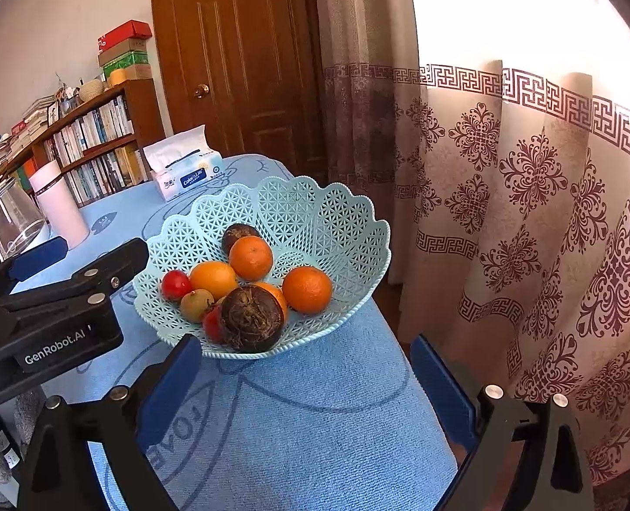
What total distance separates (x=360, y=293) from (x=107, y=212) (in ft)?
1.71

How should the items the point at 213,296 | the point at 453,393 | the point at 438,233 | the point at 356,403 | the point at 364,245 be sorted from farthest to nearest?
the point at 438,233, the point at 364,245, the point at 213,296, the point at 356,403, the point at 453,393

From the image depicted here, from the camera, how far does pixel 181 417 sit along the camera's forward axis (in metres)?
0.14

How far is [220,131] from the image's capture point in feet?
3.81

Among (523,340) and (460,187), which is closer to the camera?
(523,340)

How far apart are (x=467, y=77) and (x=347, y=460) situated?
596mm

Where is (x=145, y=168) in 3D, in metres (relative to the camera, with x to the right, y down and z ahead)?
(-0.759, -0.402, 0.992)

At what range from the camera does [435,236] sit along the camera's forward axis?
606 millimetres

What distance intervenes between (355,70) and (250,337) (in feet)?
2.75

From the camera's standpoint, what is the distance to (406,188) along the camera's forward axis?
2.773 ft

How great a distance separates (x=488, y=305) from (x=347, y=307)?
0.40 m

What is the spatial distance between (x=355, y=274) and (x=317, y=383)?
0.303 feet

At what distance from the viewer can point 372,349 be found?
0.594 feet

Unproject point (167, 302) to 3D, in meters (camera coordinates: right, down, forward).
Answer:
(-0.121, 0.038, 0.194)

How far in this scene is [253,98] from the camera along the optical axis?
1.08 meters

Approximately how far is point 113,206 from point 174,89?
0.94 m

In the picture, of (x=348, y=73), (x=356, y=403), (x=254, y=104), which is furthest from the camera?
(x=254, y=104)

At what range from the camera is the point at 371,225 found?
226 mm

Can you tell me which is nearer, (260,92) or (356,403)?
(356,403)

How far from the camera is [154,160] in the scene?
0.40m

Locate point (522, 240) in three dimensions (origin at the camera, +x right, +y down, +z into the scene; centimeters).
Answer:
(34.3, -2.8, 34.5)

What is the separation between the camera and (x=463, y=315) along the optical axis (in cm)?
45.8

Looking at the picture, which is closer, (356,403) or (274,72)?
(356,403)
